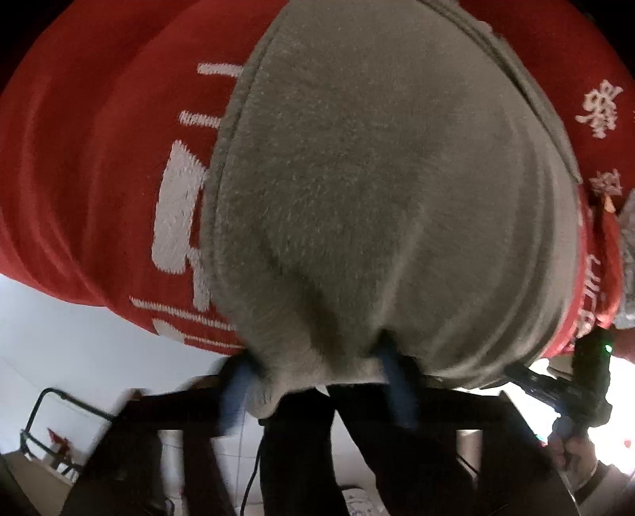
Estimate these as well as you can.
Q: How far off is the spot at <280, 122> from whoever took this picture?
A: 8.1 centimetres.
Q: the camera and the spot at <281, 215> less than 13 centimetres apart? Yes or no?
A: Yes.
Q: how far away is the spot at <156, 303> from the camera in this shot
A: 10.4 centimetres.
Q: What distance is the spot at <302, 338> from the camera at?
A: 10.9 centimetres.
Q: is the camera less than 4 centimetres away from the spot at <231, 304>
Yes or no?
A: No.
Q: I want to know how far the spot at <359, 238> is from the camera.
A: 10.1 centimetres.
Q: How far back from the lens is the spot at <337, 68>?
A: 7.6 centimetres.
